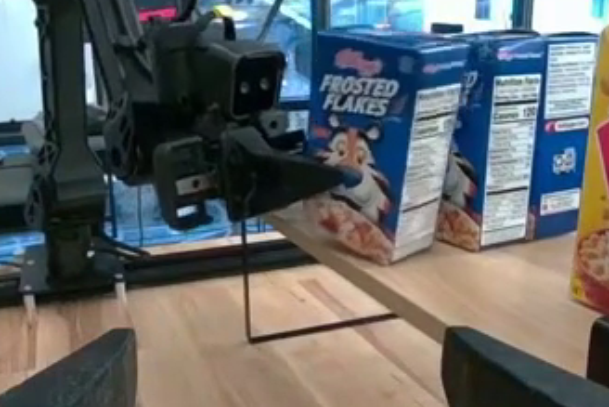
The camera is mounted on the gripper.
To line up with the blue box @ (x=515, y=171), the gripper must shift right.
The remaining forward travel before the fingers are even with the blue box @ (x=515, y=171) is twenty-five centimetres.
